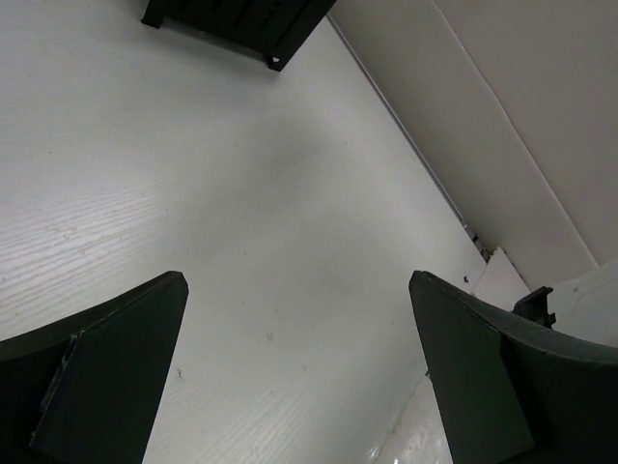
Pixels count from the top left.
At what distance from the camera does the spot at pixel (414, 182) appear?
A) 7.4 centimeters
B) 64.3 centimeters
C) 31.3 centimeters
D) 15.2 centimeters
B

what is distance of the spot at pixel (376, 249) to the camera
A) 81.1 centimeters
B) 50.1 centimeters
B

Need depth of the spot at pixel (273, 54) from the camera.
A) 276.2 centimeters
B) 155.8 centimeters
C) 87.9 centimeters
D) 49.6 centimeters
D

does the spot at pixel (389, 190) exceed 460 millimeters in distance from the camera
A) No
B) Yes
B

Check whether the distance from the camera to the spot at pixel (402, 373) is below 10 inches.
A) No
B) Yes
A

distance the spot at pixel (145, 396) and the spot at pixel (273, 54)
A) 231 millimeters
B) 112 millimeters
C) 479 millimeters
C

